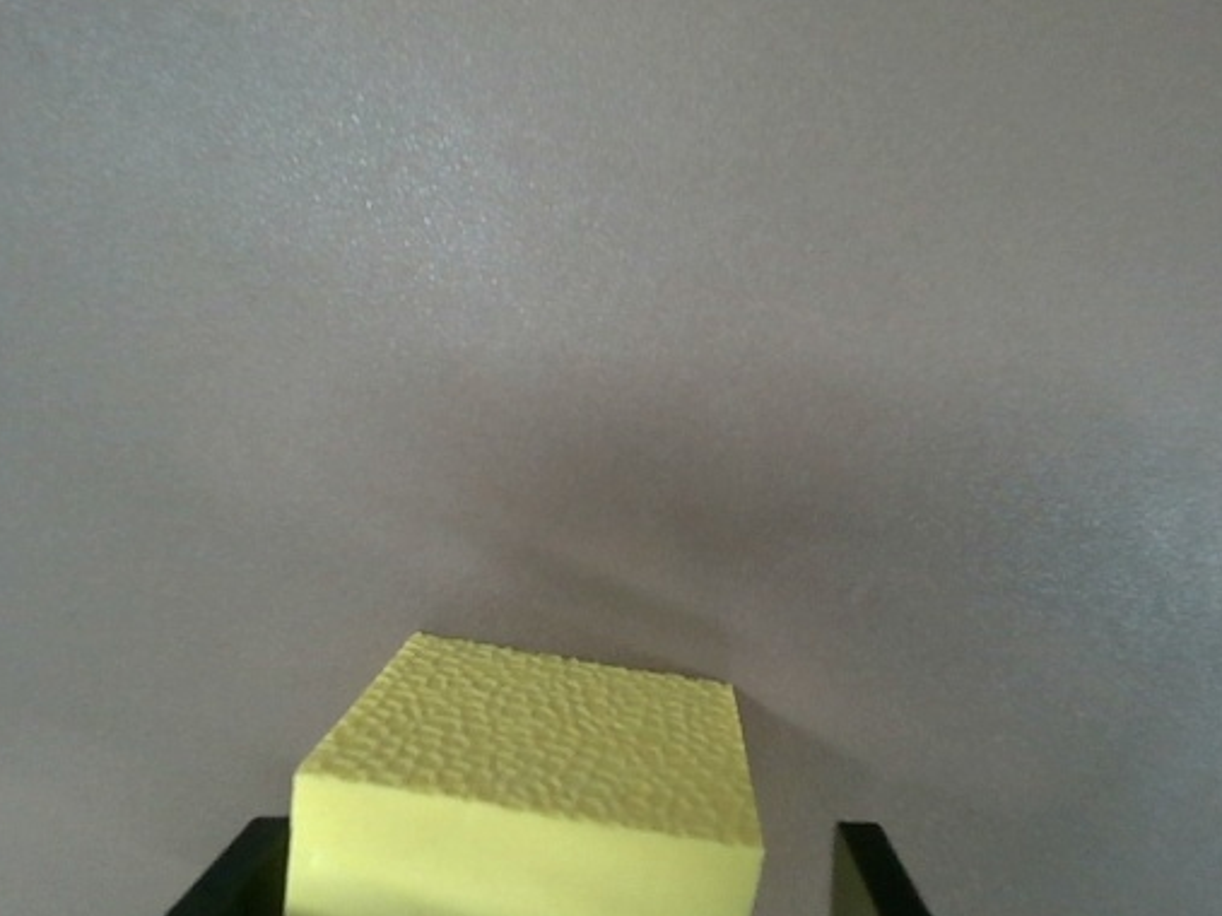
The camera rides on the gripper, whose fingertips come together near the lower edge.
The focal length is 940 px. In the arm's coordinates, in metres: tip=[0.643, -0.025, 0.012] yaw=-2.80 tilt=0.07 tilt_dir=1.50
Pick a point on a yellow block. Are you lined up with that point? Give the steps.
Yellow block: pixel (531, 866)
Spot straight below the gripper: (566, 877)
Gap right in the image ~ 0.001 m
Gap up in the image ~ 0.025 m
Image right, in the arm's axes = (cos(yaw), sin(yaw)) = (cos(-2.80), sin(-2.80)) = (-0.942, -0.335)
Image up, in the arm's axes = (-sin(yaw), cos(yaw)) = (0.335, -0.942)
Move = gap right * image right + gap up * image up = 0.001 * (-0.942, -0.335) + 0.025 * (0.335, -0.942) = (0.007, -0.024) m
Target = tip + move = (0.643, -0.025) + (0.007, -0.024) = (0.650, -0.049) m
Length of the move = sqrt(0.007**2 + (-0.024)**2) = 0.025 m
Lined up (within 0.02 m)? 0.025 >= 0.02, so no
